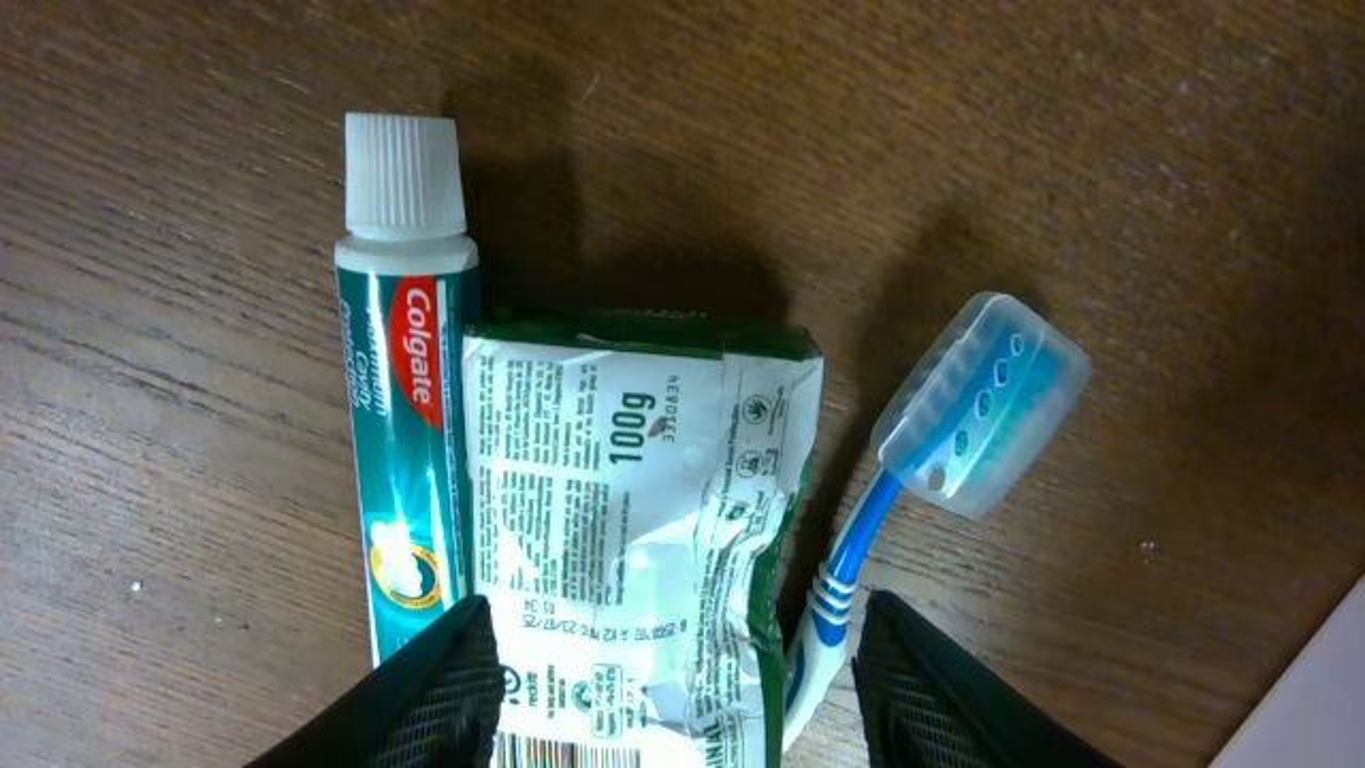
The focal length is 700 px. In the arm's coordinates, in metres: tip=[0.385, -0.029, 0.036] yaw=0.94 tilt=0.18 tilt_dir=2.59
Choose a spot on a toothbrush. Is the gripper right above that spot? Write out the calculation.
Toothbrush: pixel (988, 393)
Going straight down, the gripper lands at: (678, 575)
Error right in the picture ≈ 0.050 m
Error up in the picture ≈ 0.027 m
Picture right, in the arm's axes = (cos(yaw), sin(yaw)) = (cos(0.94), sin(0.94)) = (0.590, 0.808)
Picture up, in the arm's axes = (-sin(yaw), cos(yaw)) = (-0.808, 0.590)
Move = error right × picture right + error up × picture up = 0.050 × (0.590, 0.808) + 0.027 × (-0.808, 0.590) = (0.008, 0.056) m
Goal = tip + move = (0.385, -0.029) + (0.008, 0.056) = (0.393, 0.027) m
Distance to move = √(0.008² + 0.056²) = 0.057 m
Lined up (within 0.02 m)? 0.057 ≥ 0.02, so no
